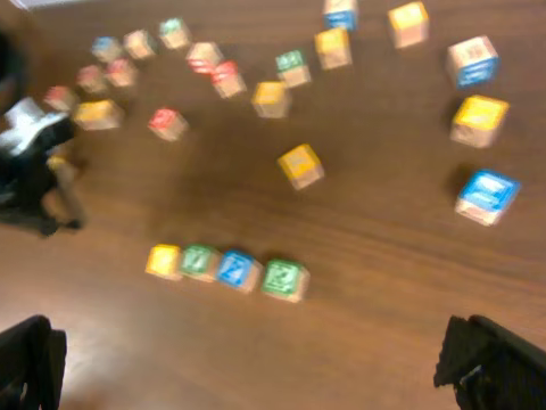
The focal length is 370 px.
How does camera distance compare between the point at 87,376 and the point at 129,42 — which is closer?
the point at 87,376

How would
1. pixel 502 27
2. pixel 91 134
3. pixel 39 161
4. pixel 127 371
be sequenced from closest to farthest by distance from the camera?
pixel 39 161, pixel 127 371, pixel 502 27, pixel 91 134

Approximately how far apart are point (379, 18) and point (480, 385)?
517 millimetres

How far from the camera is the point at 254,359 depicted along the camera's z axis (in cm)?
36.0

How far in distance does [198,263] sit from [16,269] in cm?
33.5

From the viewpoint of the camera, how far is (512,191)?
332 millimetres

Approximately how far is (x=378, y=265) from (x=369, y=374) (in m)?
0.097

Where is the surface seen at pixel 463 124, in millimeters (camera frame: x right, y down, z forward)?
(182, -77, 374)

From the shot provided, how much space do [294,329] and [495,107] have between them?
0.283m

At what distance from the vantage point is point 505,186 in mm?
334

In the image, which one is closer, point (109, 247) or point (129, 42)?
point (109, 247)

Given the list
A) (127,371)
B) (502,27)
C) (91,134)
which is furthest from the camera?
(91,134)

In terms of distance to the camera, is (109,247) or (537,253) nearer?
(537,253)

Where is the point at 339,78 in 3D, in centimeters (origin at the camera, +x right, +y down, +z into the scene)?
(8.4, -16.3, 48.3)

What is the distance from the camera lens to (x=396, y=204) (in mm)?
389

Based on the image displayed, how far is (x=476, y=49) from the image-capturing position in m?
0.400

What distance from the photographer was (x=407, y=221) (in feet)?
1.239

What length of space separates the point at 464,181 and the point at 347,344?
0.635 ft

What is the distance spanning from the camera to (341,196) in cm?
41.0

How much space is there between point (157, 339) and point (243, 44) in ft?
1.444

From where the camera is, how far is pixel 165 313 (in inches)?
16.14

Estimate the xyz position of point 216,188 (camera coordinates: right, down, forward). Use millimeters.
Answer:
(-72, -21, 462)

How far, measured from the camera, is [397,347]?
1.087 feet
